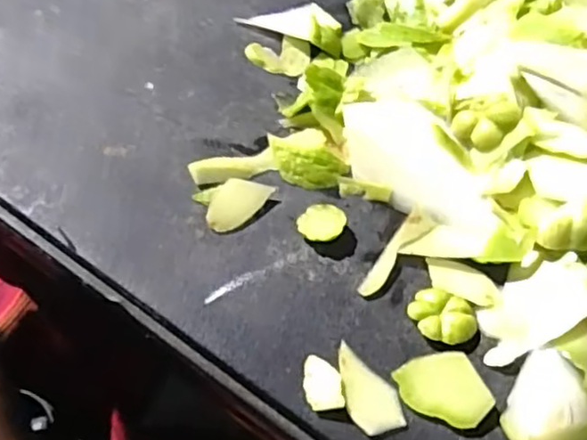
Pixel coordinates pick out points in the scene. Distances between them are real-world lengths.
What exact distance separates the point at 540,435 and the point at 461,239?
4.86 inches

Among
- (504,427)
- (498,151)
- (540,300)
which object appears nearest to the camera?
(504,427)

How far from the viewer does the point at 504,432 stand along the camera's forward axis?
0.336 metres

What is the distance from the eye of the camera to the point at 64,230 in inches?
15.27

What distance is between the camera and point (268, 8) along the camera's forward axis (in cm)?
51.8

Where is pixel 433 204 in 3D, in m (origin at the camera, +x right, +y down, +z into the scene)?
(0.089, -0.010, 0.416)

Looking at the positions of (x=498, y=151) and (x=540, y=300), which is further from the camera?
(x=498, y=151)

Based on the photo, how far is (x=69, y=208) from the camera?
397 millimetres

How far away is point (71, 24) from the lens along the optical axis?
489mm

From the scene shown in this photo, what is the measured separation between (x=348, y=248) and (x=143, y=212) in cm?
12.6

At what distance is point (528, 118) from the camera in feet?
1.364

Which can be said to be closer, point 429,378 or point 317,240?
point 429,378

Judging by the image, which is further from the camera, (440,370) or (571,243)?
(571,243)

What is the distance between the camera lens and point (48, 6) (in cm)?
49.1

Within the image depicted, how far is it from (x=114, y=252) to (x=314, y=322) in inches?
4.81

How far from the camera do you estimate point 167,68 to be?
470 millimetres

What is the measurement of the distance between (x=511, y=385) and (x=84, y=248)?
25.3 centimetres

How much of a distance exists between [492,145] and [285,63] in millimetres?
162

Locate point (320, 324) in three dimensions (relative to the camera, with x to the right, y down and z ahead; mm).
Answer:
(15, 59, 369)

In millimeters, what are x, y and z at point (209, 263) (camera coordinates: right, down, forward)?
(-49, 25, 386)

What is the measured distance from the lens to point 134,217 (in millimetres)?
398

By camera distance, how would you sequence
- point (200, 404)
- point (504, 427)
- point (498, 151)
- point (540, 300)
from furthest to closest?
point (200, 404) → point (498, 151) → point (540, 300) → point (504, 427)

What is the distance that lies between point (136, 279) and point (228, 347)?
0.219ft
